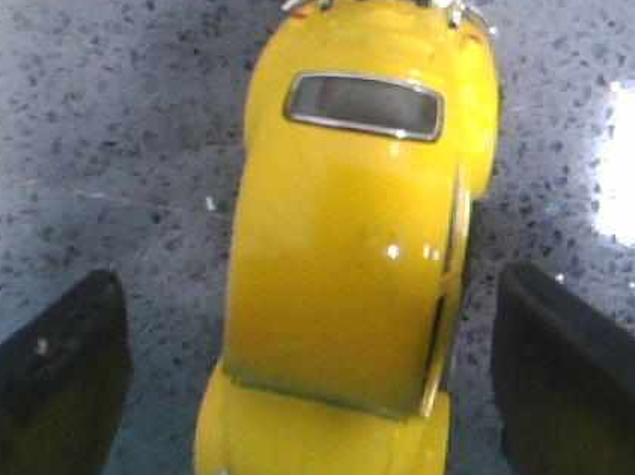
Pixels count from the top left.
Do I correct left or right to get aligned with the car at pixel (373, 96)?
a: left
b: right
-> b
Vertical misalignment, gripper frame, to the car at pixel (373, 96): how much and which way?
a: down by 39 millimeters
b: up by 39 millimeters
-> b
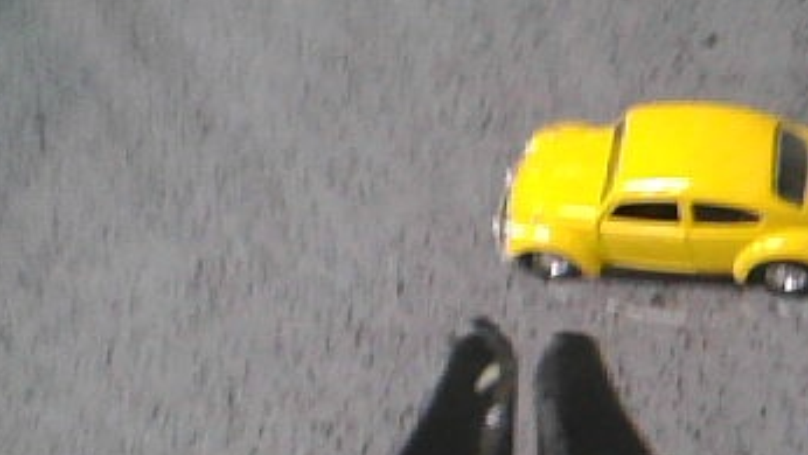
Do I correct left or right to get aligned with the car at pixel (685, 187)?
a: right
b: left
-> a
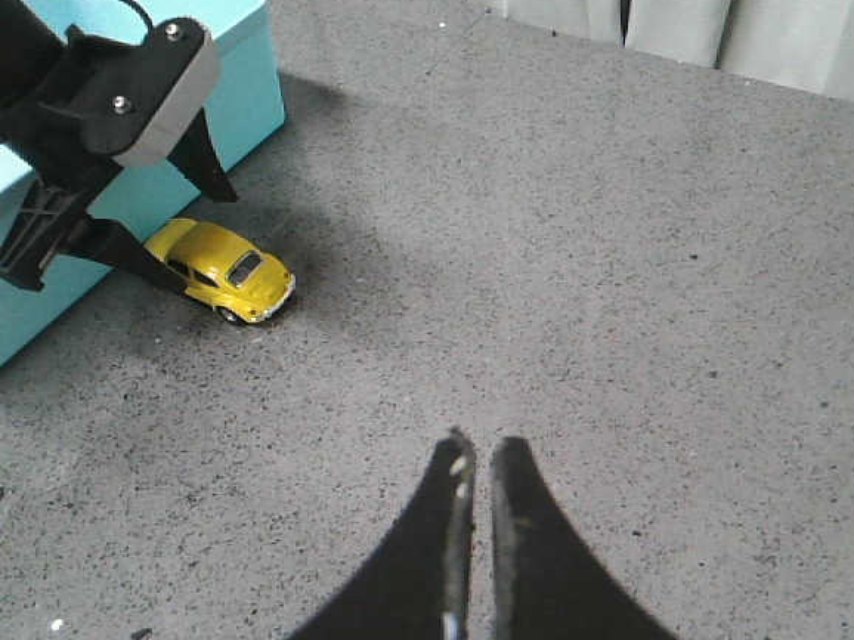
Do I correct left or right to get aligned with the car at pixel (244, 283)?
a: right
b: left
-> b
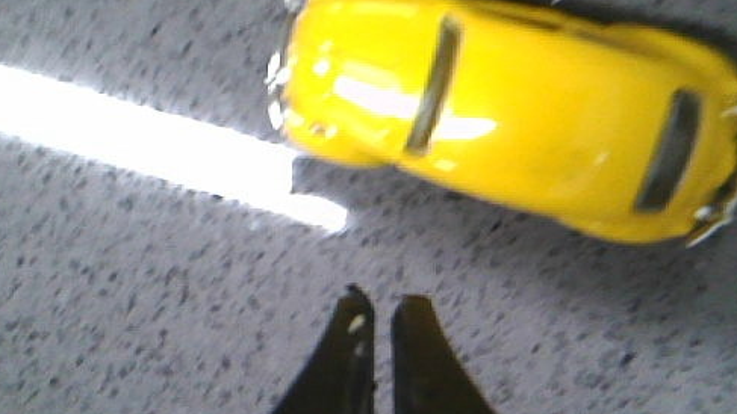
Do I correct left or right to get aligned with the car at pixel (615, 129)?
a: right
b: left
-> a
